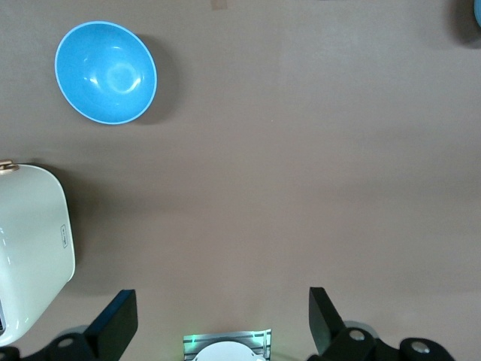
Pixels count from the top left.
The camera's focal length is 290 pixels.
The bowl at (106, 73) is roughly 135 mm across.
